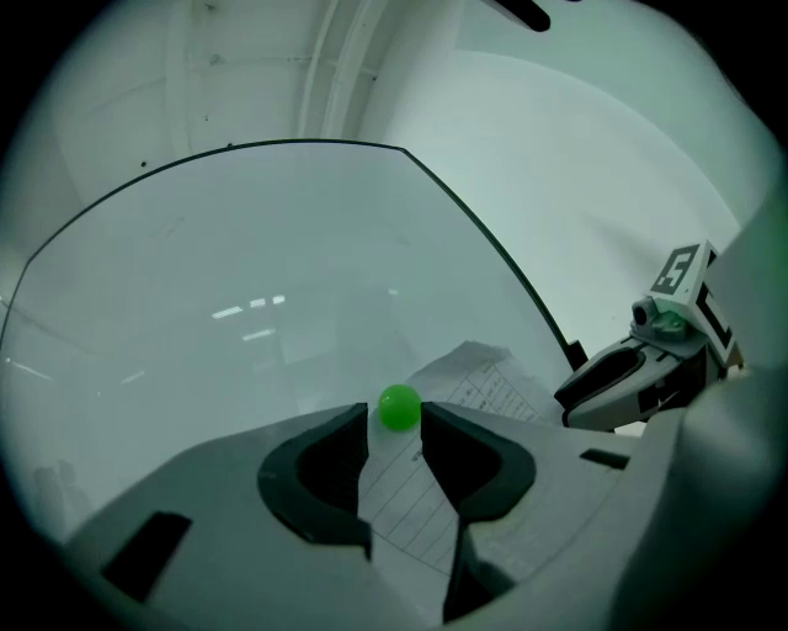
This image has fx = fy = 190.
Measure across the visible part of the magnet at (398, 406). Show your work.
Actual span ≈ 3.0 cm
Endpoints: (396, 430), (401, 384)
Span in the image = √((401 - 396)² + (430 - 384)²) = 46 px
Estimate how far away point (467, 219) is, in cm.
28.5
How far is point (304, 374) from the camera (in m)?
0.113
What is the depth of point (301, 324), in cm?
12.7
